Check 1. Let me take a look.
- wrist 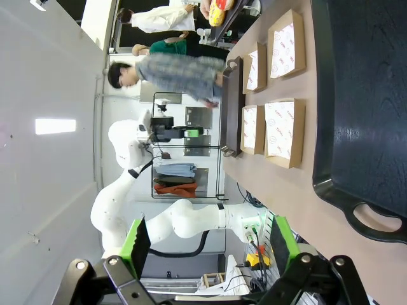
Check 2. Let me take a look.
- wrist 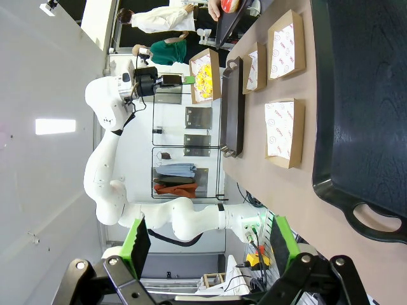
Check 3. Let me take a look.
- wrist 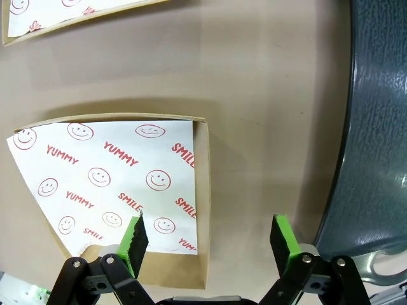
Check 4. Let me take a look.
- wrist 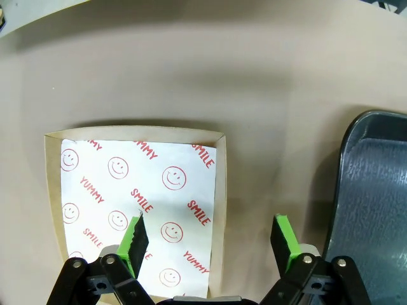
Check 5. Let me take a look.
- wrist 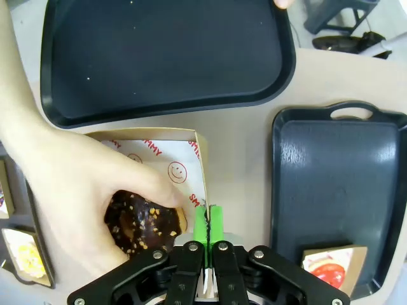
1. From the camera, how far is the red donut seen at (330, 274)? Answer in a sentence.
The distance between the lens and the red donut seen at (330, 274) is 13.0 in.
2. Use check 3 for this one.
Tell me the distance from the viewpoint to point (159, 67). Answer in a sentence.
Point (159, 67) has a depth from the camera of 4.9 in.
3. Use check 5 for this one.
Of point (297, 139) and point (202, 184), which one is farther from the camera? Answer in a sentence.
Of point (202, 184) and point (297, 139), the more remote from the camera is point (297, 139).
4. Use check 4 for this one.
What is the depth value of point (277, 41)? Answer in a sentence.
Point (277, 41) has a depth from the camera of 5.6 in.
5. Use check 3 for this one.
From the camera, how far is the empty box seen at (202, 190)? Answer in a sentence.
Measured from the camera, the empty box seen at (202, 190) is 6.2 in away.
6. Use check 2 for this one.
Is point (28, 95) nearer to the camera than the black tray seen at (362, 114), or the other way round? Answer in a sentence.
Of point (28, 95) and the black tray seen at (362, 114), the one nearer the lens is the black tray seen at (362, 114).
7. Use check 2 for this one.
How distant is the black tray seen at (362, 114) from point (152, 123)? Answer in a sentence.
The estimated distance from the black tray seen at (362, 114) to point (152, 123) is 162.4 in.
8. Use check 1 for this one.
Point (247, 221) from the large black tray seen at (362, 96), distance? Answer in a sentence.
The straight-line distance between point (247, 221) and the large black tray seen at (362, 96) is 31.1 in.
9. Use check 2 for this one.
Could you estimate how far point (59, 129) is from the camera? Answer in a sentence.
From where the picture was taken, point (59, 129) is about 98.6 in away.
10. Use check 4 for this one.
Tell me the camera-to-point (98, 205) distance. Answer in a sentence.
Point (98, 205) sits 6.5 in from the camera.
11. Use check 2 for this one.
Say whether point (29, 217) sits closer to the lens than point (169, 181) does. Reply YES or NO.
YES.
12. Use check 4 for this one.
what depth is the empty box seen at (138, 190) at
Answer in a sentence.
Along the camera's viewing axis, the empty box seen at (138, 190) is 6.2 in out.
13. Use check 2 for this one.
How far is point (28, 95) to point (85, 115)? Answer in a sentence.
distance from point (28, 95) to point (85, 115) is roughly 59.2 in
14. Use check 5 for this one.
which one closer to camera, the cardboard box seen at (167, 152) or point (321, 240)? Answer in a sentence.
Weighing the cardboard box seen at (167, 152) against point (321, 240) for camera distance, the nearer is the cardboard box seen at (167, 152).
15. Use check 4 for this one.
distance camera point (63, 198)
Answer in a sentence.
The distance from the camera to point (63, 198) is 6.2 in.
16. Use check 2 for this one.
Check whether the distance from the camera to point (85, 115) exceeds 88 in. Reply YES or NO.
YES.
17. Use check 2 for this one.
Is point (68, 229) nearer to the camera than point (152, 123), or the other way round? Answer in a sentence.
Depth-wise, of point (152, 123) and point (68, 229), the nearer is point (68, 229).
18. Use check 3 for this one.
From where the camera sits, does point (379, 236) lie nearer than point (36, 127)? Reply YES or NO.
NO.
